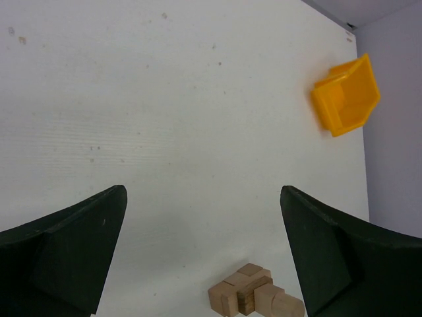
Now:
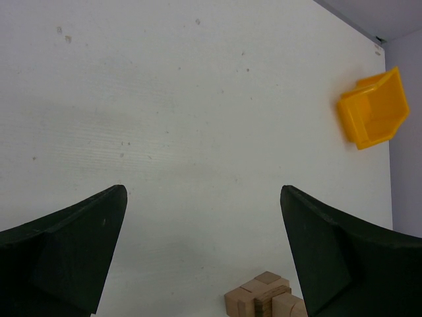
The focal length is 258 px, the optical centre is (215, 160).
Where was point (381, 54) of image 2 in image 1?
[352, 40]
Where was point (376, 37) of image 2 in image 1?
[347, 23]
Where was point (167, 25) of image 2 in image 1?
[132, 21]
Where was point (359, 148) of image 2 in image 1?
[333, 135]
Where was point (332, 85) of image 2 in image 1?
[306, 74]
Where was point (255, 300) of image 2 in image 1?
[238, 293]
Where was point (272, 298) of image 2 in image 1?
[254, 289]
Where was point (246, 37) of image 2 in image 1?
[216, 30]
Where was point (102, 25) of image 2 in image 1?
[60, 23]
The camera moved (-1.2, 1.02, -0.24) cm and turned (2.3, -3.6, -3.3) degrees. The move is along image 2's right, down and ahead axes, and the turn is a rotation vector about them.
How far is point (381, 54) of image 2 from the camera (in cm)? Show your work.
Same point in image 1: (352, 40)
Lens distortion: small
Without the rotation = (352, 40) rotated by (-2.3, 3.6, 3.3) degrees = (378, 57)
Parallax in x = 378 - 381 = -3 px, too small to triangulate
Depth by eye ~ 72.9 cm
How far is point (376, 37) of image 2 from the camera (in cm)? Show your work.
Same point in image 1: (347, 23)
Lens distortion: small
Without the rotation = (347, 23) rotated by (-2.3, 3.6, 3.3) degrees = (373, 40)
Parallax in x = 373 - 376 = -3 px, too small to triangulate
Depth by eye ~ 72.4 cm
